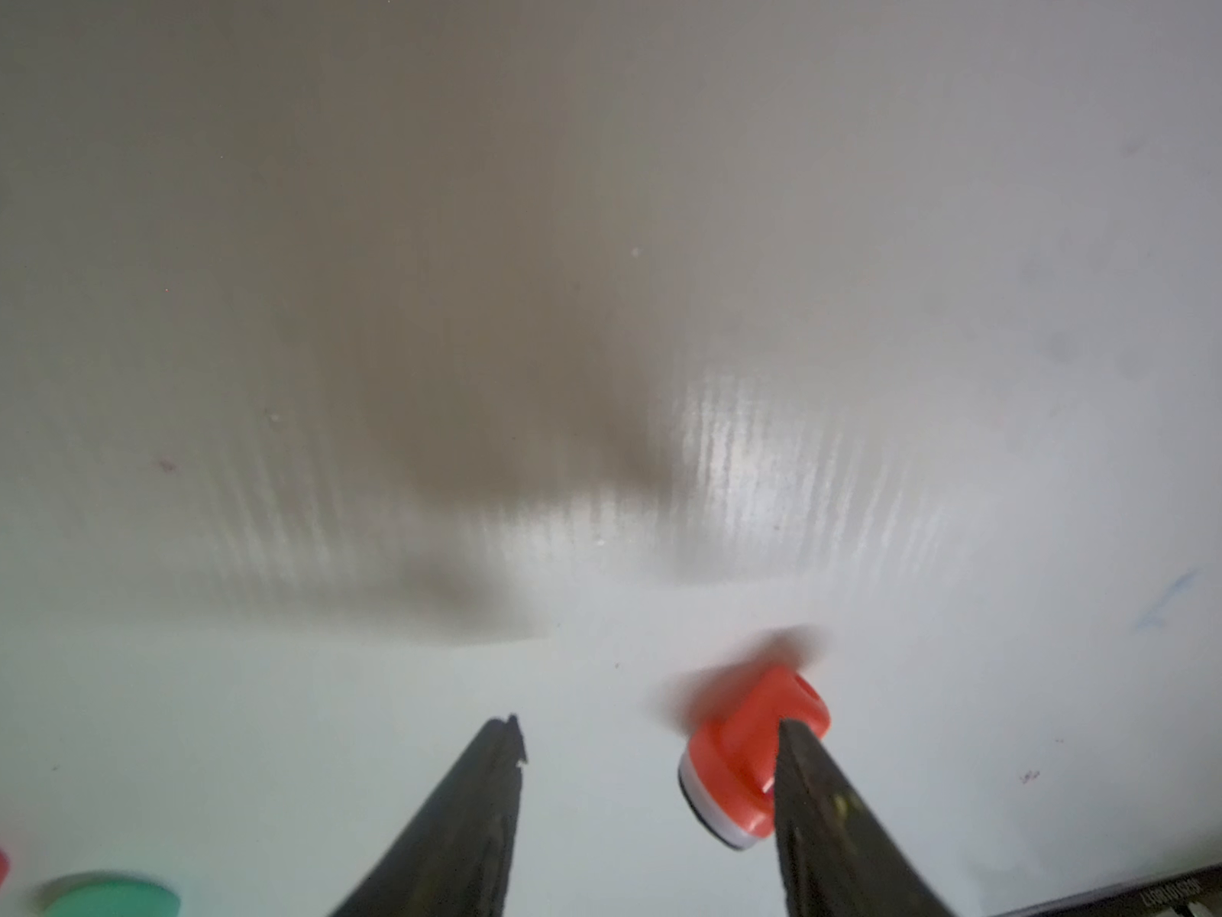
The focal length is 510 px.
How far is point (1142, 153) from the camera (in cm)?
8.1
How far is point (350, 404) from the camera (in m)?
0.078
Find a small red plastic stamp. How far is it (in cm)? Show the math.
Pixel: (737, 766)
Edges: (707, 829), (793, 670)
Size in pixels = √((793 − 707)² + (829 − 670)²) = 181 px
True size ≈ 4.3 cm
Depth = focal length × true size ÷ size in pixels = 510 × 4.3 ÷ 181 = 12.1 cm
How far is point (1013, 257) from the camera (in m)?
0.085
